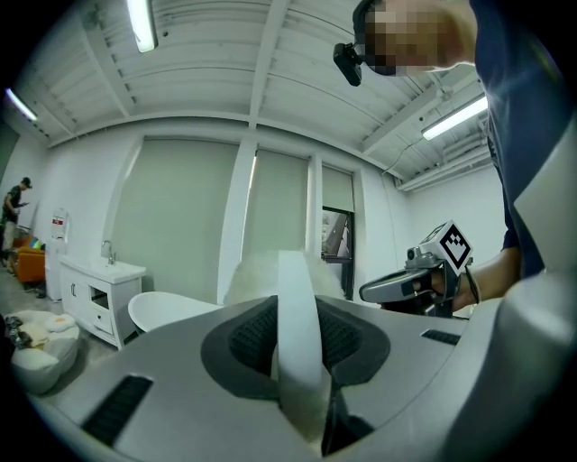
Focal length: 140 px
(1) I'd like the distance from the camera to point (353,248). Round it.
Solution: Depth: 2.1 metres.
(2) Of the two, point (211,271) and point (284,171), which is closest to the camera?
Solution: Point (211,271) is nearer the lens.
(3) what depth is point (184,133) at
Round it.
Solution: Maybe 1.3 metres.
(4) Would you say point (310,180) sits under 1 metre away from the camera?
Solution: nope
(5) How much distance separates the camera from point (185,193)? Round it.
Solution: Roughly 1.3 metres from the viewpoint.
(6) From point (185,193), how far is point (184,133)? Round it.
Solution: They're about 0.9 metres apart.
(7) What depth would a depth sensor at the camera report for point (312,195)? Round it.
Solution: Maybe 1.8 metres.
